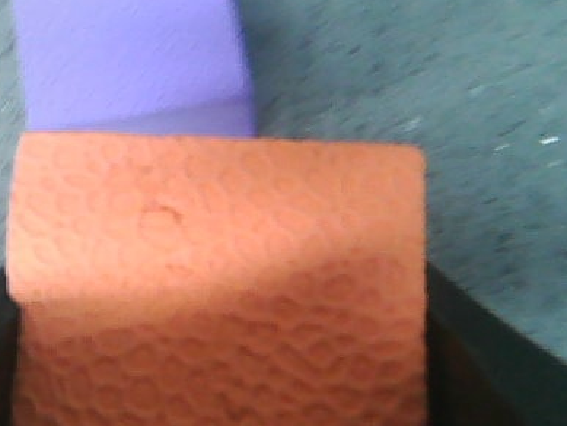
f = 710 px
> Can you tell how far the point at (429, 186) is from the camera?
242mm
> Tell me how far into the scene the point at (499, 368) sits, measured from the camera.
85mm
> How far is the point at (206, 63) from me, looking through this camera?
184mm
